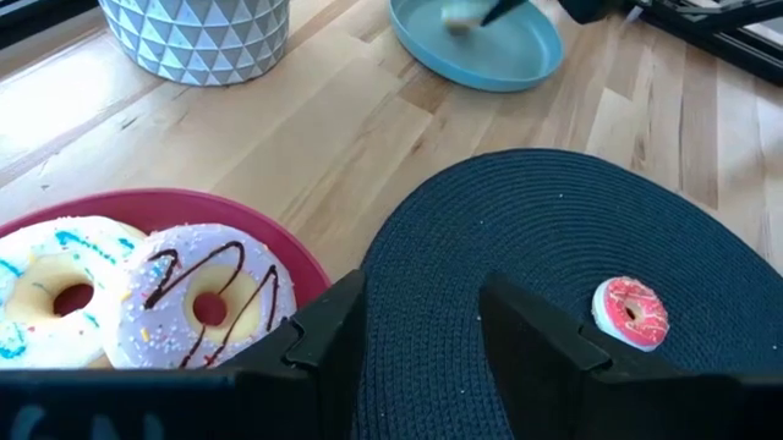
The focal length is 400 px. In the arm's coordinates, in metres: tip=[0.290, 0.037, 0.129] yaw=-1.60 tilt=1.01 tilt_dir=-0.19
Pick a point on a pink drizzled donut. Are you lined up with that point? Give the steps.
Pink drizzled donut: pixel (201, 304)
Where the gripper would land if lowered straight down: (357, 398)
Gap right in the picture: about -0.080 m
Gap up in the picture: about 0.028 m
Picture right, in the arm's axes = (cos(yaw), sin(yaw)) = (cos(-1.60), sin(-1.60)) = (-0.029, -1.000)
Picture up, in the arm's axes = (-sin(yaw), cos(yaw)) = (1.000, -0.029)
Move = gap right * picture right + gap up * picture up = -0.080 * (-0.029, -1.000) + 0.028 * (1.000, -0.029) = (0.030, 0.079) m
Goal = tip + move = (0.290, 0.037) + (0.030, 0.079) = (0.320, 0.116) m
Distance to move = sqrt(0.030^2 + 0.079^2) = 0.085 m
Lined up (within 0.02 m)? 0.085 >= 0.02, so no
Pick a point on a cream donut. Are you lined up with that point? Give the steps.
Cream donut: pixel (61, 293)
Where the gripper would land if lowered straight down: (357, 398)
Gap right in the picture: about -0.147 m
Gap up in the picture: about 0.035 m
Picture right, in the arm's axes = (cos(yaw), sin(yaw)) = (cos(-1.60), sin(-1.60)) = (-0.029, -1.000)
Picture up, in the arm's axes = (-sin(yaw), cos(yaw)) = (1.000, -0.029)
Move = gap right * picture right + gap up * picture up = -0.147 * (-0.029, -1.000) + 0.035 * (1.000, -0.029) = (0.039, 0.146) m
Goal = tip + move = (0.290, 0.037) + (0.039, 0.146) = (0.329, 0.183) m
Distance to move = sqrt(0.039^2 + 0.146^2) = 0.151 m
Lined up (within 0.02 m)? 0.151 >= 0.02, so no
